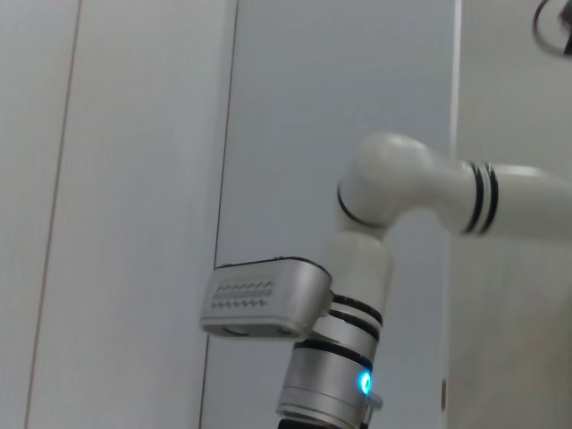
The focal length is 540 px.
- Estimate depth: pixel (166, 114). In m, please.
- 0.834 metres
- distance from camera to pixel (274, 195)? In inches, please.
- 38.1 inches
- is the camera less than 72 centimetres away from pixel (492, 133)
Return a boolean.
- false
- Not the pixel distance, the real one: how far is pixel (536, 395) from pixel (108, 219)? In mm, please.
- 1388 millimetres
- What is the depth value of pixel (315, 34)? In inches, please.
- 39.0 inches
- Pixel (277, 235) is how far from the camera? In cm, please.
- 95.3 centimetres
